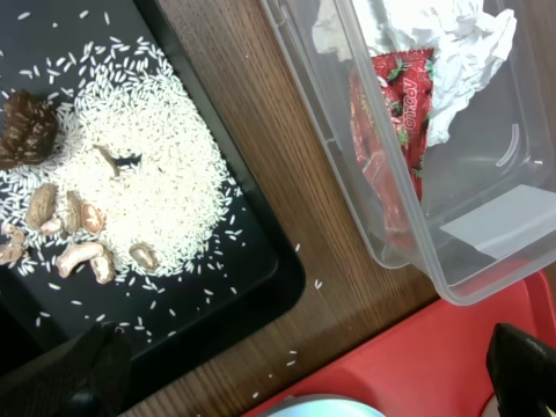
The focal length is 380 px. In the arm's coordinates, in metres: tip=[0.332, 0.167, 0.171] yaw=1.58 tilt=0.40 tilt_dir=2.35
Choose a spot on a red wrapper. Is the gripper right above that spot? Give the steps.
Red wrapper: at (402, 67)
Where the gripper would land: (233, 212)
Offset right in the image ≈ 0.111 m
Offset up in the image ≈ 0.100 m
Image right, in the arm's axes = (cos(yaw), sin(yaw)) = (cos(1.58), sin(1.58)) = (-0.009, 1.000)
Image up, in the arm's axes = (-sin(yaw), cos(yaw)) = (-1.000, -0.009)
Move = offset right · image right + offset up · image up = 0.111 · (-0.009, 1.000) + 0.100 · (-1.000, -0.009) = (-0.101, 0.110) m
Target = tip + move = (0.332, 0.167) + (-0.101, 0.110) = (0.231, 0.277) m
Distance to move = √((-0.101)² + 0.110²) = 0.149 m
Lined up (within 0.02 m)? 0.149 ≥ 0.02, so no
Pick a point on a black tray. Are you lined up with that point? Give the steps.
Black tray: at (263, 268)
Where the gripper would land: (233, 212)
Offset right in the image ≈ 0.022 m
Offset up in the image ≈ -0.044 m
Image right, in the arm's axes = (cos(yaw), sin(yaw)) = (cos(1.58), sin(1.58)) = (-0.009, 1.000)
Image up, in the arm's axes = (-sin(yaw), cos(yaw)) = (-1.000, -0.009)
Move = offset right · image right + offset up · image up = 0.022 · (-0.009, 1.000) + (-0.044) · (-1.000, -0.009) = (0.044, 0.022) m
Target = tip + move = (0.332, 0.167) + (0.044, 0.022) = (0.376, 0.189) m
Distance to move = √(0.044² + 0.022²) = 0.049 m
Lined up (within 0.02 m)? 0.049 ≥ 0.02, so no
